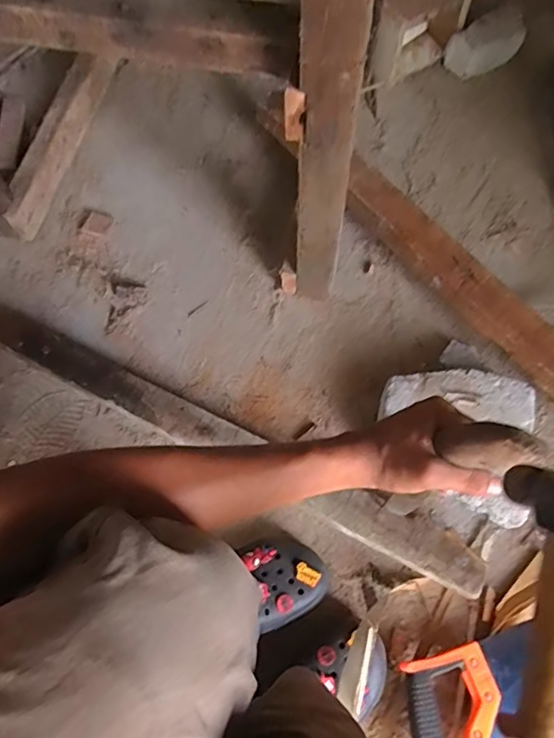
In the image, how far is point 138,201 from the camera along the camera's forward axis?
0.922m

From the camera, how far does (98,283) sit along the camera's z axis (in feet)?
2.851

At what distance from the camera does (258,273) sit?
2.866 ft

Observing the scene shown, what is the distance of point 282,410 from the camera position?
2.553 ft

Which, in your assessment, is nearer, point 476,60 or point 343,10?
point 343,10

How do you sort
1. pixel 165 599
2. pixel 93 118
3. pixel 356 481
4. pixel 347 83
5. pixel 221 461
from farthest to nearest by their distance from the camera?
1. pixel 93 118
2. pixel 347 83
3. pixel 356 481
4. pixel 221 461
5. pixel 165 599

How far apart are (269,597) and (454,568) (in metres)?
0.232

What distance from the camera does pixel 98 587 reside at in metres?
0.218

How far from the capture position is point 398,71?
101.0 cm

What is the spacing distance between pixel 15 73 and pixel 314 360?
0.768 metres

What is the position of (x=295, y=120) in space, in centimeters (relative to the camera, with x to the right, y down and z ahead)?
(1.8, -25.1, 55.4)

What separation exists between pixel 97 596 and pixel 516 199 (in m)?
0.945

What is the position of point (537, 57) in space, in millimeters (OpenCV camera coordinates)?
(492, -587, 1046)

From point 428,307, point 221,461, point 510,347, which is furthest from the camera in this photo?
point 428,307

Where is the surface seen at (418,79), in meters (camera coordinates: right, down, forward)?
(0.260, -0.533, 1.018)

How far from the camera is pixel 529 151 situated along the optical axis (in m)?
0.964

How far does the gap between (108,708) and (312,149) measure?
0.537 m

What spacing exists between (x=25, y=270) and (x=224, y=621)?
79.0 centimetres

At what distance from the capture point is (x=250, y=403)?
78.4cm

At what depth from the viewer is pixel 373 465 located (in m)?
0.406

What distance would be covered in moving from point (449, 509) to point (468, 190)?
557mm

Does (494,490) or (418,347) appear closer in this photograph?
(494,490)

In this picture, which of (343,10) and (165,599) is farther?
(343,10)
